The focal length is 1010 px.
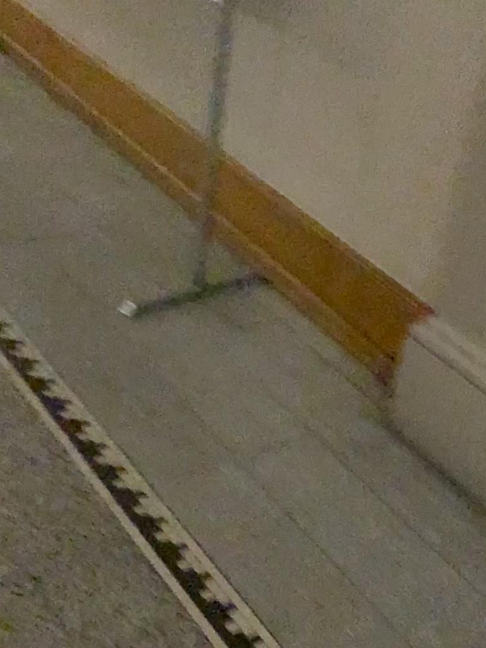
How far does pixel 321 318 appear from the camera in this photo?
252 centimetres

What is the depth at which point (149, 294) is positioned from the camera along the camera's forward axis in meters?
2.53

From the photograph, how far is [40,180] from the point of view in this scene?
9.81 ft

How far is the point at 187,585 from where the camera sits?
1.76 metres

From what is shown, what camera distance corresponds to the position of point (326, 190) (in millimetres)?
2457

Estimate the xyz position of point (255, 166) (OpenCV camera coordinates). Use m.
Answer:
(0.03, -0.41, 2.68)

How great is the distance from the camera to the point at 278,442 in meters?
2.12

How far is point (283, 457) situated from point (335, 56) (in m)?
0.93

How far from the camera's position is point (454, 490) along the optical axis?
2.07 metres

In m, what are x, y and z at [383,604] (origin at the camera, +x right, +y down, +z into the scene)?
(0.25, 0.50, 1.77)

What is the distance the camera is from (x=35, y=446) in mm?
2016

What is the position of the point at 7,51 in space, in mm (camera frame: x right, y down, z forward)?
(-864, -995, 3782)

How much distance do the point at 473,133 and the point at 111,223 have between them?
1208 millimetres

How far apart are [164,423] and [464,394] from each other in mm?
625

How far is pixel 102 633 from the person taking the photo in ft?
5.41
